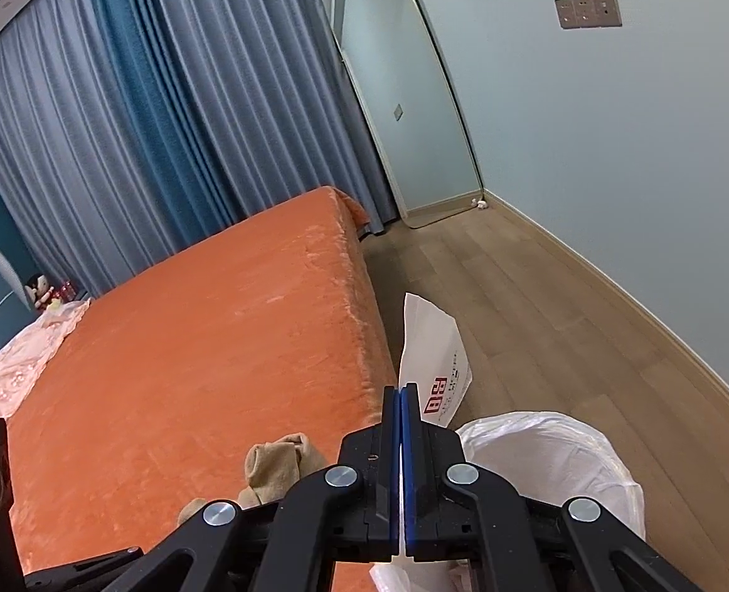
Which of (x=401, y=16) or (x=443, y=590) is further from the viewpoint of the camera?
(x=401, y=16)

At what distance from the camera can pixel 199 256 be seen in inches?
57.74

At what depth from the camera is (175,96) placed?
167.7 centimetres

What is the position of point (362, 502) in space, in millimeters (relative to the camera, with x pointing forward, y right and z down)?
(79, -1, 46)

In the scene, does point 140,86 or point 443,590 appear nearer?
point 443,590

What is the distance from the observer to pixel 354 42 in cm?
173.7

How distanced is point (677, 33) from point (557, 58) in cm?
49.5

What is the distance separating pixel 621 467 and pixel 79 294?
9.237 feet

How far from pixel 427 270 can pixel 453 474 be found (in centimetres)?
166.7

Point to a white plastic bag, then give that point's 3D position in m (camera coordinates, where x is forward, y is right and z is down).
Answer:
(555, 446), at (0.361, 0.203, 0.163)

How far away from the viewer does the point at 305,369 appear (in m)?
0.639

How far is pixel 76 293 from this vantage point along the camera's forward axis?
2079 mm

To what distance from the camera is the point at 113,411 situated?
76.5 cm

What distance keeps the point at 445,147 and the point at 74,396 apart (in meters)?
2.072

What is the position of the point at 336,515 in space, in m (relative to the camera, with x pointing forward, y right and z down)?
(0.074, -0.007, 0.047)

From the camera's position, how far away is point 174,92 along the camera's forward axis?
1.663 metres

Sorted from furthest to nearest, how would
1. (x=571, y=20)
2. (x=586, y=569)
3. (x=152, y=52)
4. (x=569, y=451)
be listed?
(x=152, y=52)
(x=571, y=20)
(x=569, y=451)
(x=586, y=569)

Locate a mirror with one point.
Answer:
[398, 108]

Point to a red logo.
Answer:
(433,402)

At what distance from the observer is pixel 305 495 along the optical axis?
2.94 inches
